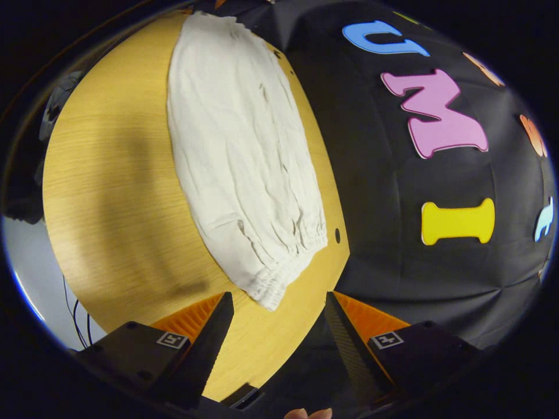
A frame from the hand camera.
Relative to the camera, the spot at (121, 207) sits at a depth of 11 centimetres.
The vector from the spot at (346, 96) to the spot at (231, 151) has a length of 65 centimetres.
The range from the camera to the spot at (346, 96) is 59 centimetres.
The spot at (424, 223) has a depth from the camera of 51 centimetres.
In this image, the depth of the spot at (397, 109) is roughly 45 centimetres.
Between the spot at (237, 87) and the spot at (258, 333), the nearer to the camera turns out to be the spot at (258, 333).
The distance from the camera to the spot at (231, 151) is 23 centimetres.
